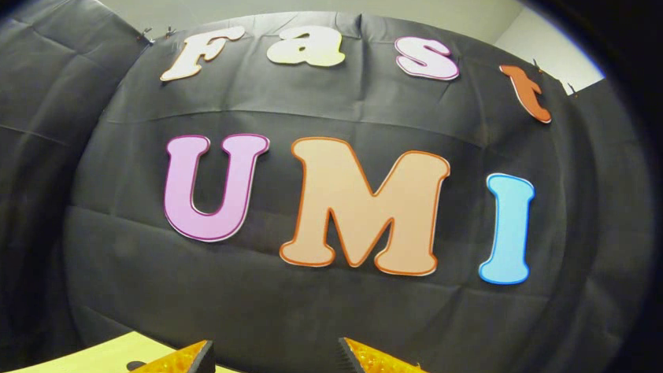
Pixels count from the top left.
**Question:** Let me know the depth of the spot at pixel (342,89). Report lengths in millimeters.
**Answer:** Approx. 658 mm

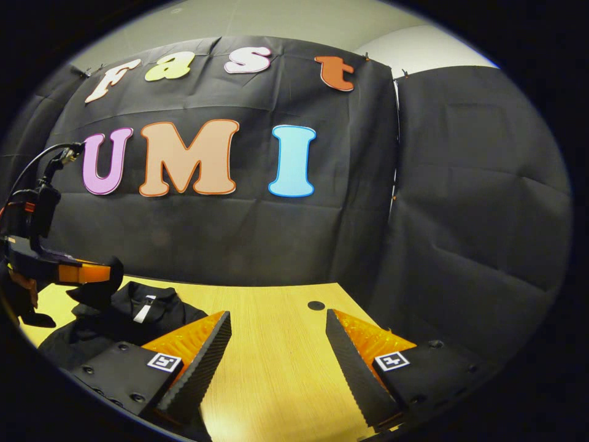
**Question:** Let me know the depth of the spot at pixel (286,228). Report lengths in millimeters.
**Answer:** Approx. 741 mm

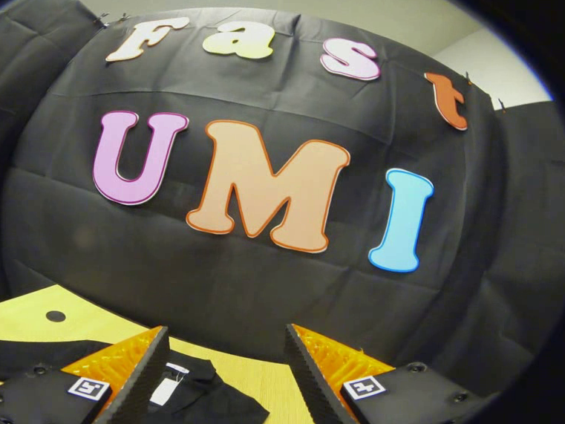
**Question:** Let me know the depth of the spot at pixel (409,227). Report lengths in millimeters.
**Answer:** Approx. 612 mm

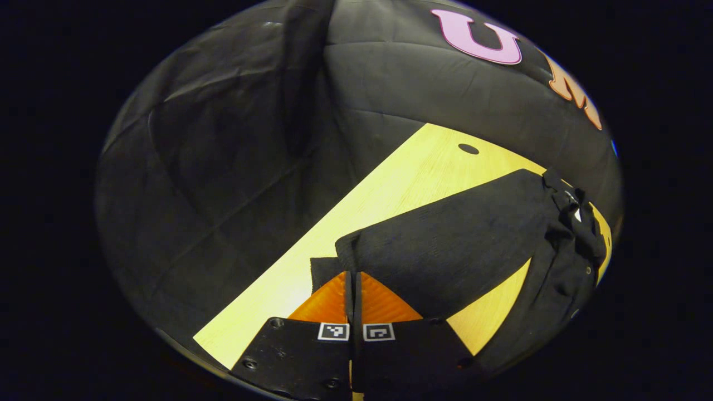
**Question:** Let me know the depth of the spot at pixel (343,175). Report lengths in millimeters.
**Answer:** Approx. 747 mm

